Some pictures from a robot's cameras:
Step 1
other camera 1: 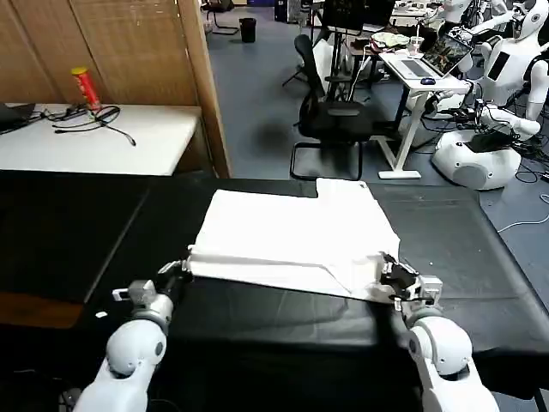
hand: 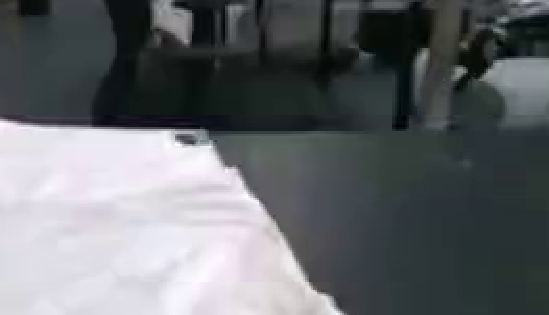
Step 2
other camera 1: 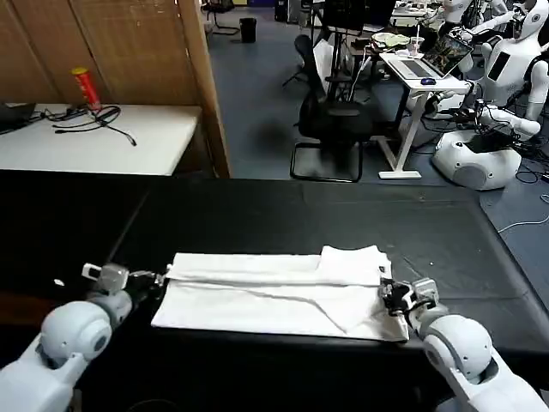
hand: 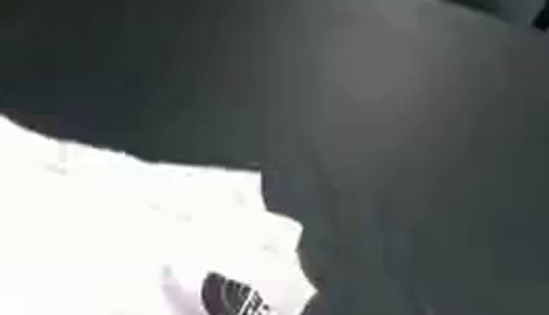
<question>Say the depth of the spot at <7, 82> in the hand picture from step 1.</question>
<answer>Its depth is about 3521 millimetres.</answer>
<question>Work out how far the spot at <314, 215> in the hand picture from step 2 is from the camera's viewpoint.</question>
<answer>I'd estimate 321 millimetres.</answer>
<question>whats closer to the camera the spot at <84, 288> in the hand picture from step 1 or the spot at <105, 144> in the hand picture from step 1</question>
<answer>The spot at <84, 288> in the hand picture from step 1 is the nearer one.</answer>
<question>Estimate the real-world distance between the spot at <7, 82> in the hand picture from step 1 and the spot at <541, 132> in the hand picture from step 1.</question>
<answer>Around 3386 millimetres, point to point.</answer>
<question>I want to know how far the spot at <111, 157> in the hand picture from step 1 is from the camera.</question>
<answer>About 502 millimetres from the camera.</answer>
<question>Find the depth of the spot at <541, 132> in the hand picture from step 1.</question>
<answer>Around 588 millimetres.</answer>
